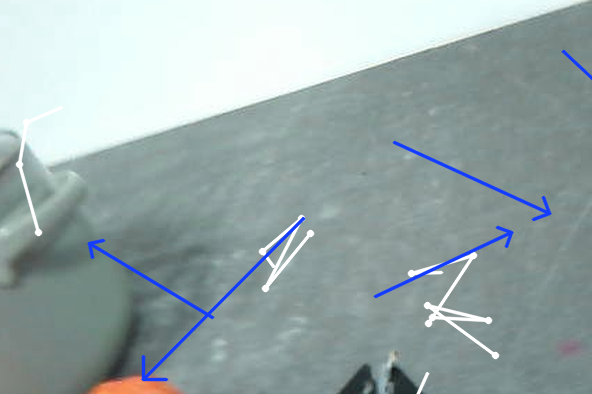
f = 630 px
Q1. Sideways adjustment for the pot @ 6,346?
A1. 18.3 cm left

